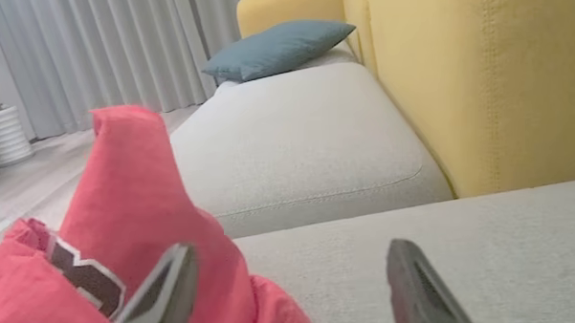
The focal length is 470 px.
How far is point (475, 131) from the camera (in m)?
0.554
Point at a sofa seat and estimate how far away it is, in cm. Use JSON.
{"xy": [299, 151], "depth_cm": 71.3}
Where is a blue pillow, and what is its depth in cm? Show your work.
Pixel: (274, 51)
Edges: (213, 76), (344, 23)
Size in the image = √((344 - 213)² + (76 - 23)²) = 141 px
Real size ≈ 52.9 cm
Depth = focal length · real size / size in the image = 470 · 52.9 / 141 = 176.3 cm
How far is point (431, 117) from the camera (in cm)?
72.0
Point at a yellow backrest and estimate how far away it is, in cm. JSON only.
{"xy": [559, 12], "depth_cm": 45.6}
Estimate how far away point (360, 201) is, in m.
0.614
